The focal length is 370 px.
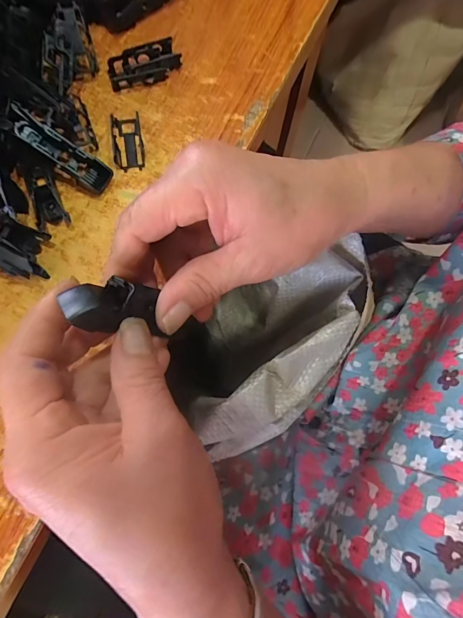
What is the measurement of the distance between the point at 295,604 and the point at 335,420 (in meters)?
0.151

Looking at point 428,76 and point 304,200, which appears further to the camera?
point 428,76

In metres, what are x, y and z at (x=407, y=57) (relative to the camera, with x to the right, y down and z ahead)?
(0.384, -0.549, 0.807)

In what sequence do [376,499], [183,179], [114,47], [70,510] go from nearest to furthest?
[70,510], [183,179], [376,499], [114,47]

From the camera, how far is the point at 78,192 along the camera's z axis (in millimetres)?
249

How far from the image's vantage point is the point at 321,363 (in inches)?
12.51

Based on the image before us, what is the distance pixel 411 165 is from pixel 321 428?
0.733 ft

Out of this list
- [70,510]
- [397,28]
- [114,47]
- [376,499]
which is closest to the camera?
[70,510]

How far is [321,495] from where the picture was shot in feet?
0.989

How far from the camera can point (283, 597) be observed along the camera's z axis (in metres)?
0.304

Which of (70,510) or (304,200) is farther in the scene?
(304,200)

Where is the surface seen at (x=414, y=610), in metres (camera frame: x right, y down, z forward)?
(0.084, 0.138, 0.169)

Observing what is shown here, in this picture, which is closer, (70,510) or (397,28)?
(70,510)

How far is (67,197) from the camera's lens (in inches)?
9.76

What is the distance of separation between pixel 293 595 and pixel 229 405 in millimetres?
169

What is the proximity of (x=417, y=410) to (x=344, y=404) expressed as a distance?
3.67 inches

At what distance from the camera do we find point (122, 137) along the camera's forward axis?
10.18 inches

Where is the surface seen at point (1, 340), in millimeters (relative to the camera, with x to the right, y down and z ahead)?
(-140, 19, 225)

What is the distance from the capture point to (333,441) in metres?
0.309

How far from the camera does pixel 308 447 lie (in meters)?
0.322

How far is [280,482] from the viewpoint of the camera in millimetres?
350

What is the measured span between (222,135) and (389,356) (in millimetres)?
209

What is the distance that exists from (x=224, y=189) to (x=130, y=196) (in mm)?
112
